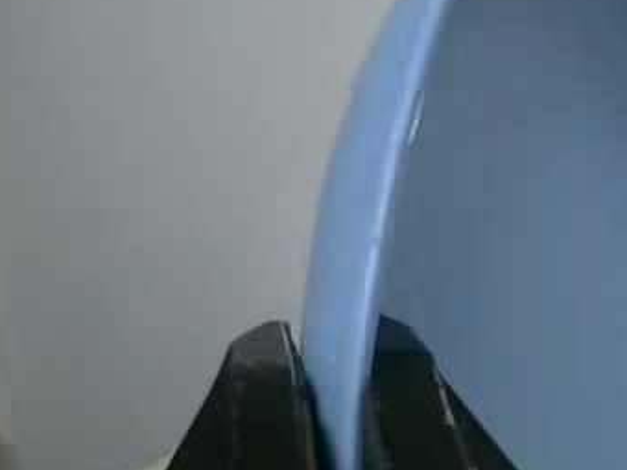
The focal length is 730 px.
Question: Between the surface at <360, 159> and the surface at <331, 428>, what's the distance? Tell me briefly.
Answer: As the crow flies, the surface at <360, 159> to the surface at <331, 428> is 2.8 centimeters.

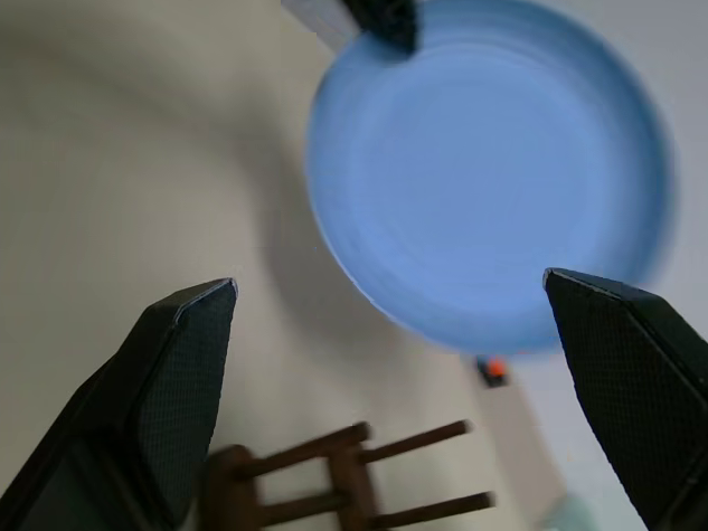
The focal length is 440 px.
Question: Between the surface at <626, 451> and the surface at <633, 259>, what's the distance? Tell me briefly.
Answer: As the crow flies, the surface at <626, 451> to the surface at <633, 259> is 19.1 centimeters.

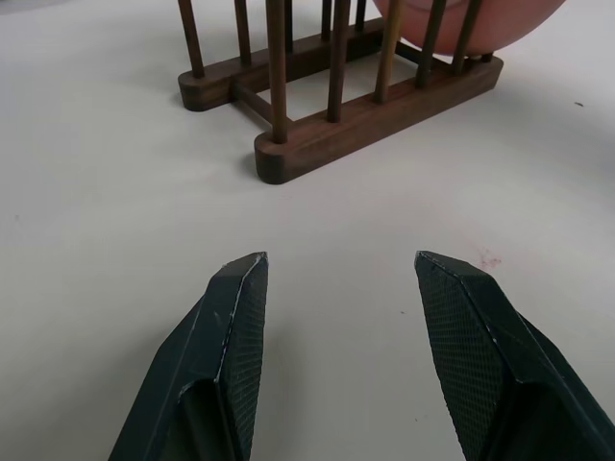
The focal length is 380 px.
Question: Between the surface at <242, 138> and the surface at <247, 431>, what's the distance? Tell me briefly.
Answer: As the crow flies, the surface at <242, 138> to the surface at <247, 431> is 18.7 centimeters.

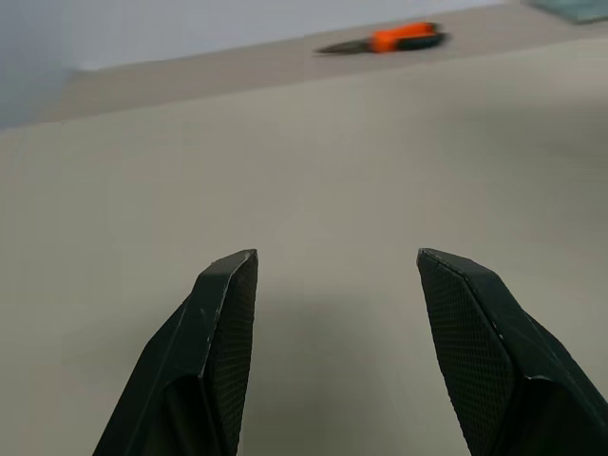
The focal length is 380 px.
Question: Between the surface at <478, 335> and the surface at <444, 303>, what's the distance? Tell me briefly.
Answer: As the crow flies, the surface at <478, 335> to the surface at <444, 303> is 1.8 centimeters.

